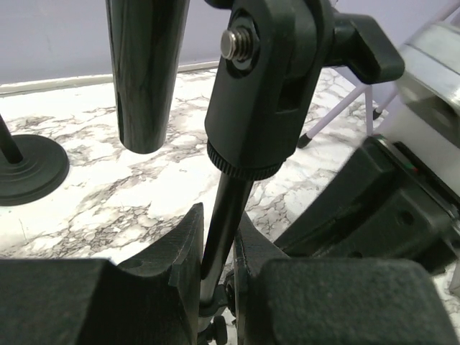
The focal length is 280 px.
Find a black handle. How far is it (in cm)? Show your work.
Position in the image: (363, 48)
Edge pixels: (363, 82), (373, 18)
Size in pixels = √((373 − 363)² + (82 − 18)²) = 65 px
Physical size ≈ 1.5 cm
Distance from the camera = focal length × physical size ÷ size in pixels = 280 × 1.5 ÷ 65 = 6.5 cm
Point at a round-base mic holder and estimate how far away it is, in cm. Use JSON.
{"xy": [34, 162], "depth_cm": 36.0}
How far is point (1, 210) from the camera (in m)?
0.328
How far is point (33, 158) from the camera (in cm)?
36.3
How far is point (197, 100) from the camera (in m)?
0.544
